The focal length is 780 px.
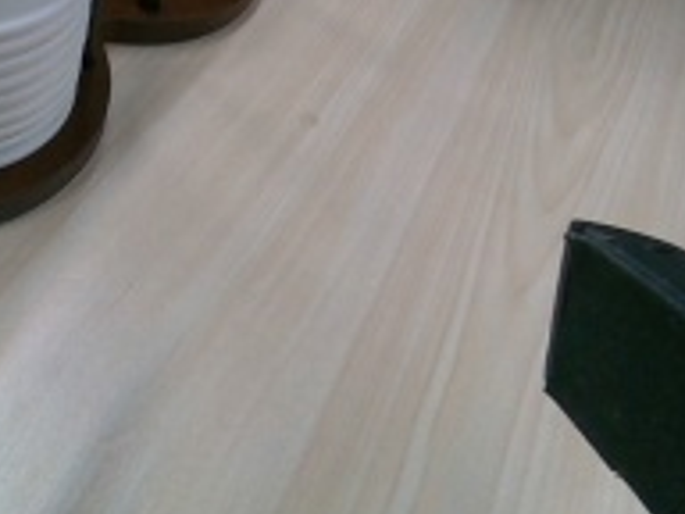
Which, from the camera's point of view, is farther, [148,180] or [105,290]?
[148,180]

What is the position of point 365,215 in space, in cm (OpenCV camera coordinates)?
(0.6, -1.2, 23.6)

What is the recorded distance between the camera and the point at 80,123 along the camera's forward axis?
20.2 cm

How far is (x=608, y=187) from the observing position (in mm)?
285

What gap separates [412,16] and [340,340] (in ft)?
0.512

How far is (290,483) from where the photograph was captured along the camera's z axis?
179 millimetres

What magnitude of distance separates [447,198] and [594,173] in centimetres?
6.3

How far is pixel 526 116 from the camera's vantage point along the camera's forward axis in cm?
29.4

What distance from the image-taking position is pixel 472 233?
0.814ft

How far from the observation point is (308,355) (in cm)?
20.0

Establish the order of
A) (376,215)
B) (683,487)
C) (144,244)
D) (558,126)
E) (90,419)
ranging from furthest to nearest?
(558,126)
(376,215)
(144,244)
(90,419)
(683,487)

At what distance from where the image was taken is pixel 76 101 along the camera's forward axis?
205mm

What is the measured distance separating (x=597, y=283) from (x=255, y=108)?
0.168 meters

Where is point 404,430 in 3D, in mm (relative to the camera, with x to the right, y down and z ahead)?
(14, 42, 199)

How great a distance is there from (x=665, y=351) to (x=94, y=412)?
0.405ft

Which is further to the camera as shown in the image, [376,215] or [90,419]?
[376,215]

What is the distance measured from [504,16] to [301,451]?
0.218m

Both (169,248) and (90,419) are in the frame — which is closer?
(90,419)

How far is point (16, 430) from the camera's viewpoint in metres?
0.160

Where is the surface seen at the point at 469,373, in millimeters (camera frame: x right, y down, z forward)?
(32, 30, 216)

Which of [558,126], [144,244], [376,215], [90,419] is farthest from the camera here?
[558,126]

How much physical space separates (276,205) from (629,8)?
8.83 inches

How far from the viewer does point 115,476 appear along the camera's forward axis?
163 millimetres
